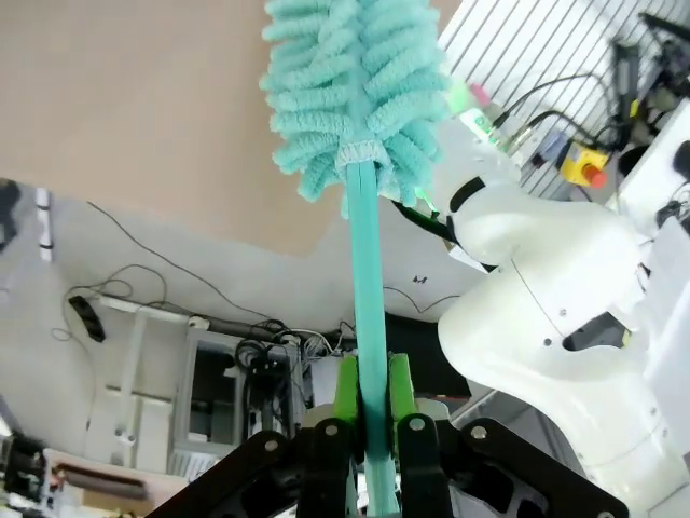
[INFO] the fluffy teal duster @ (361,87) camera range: 12.6 centimetres
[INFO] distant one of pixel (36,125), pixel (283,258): pixel (283,258)
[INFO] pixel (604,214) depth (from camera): 34.8 centimetres
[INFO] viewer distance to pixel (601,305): 34.7 centimetres
